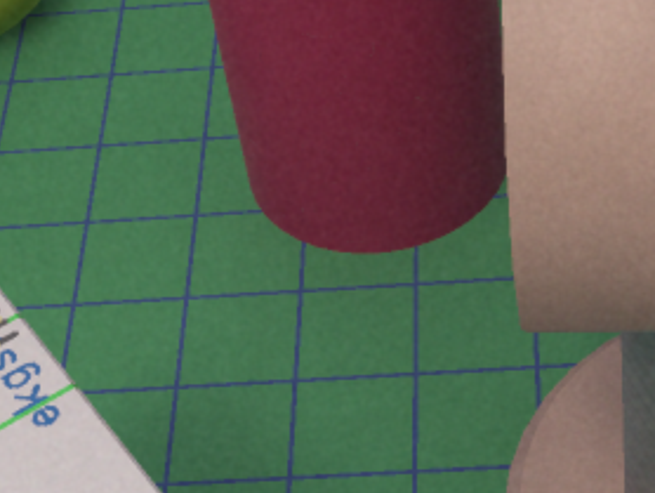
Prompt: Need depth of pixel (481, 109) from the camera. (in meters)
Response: 0.564

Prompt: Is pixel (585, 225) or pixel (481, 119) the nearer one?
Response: pixel (585, 225)

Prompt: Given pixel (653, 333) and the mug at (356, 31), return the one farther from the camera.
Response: mug at (356, 31)

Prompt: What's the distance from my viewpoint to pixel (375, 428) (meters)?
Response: 0.536

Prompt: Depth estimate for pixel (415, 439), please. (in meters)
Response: 0.531

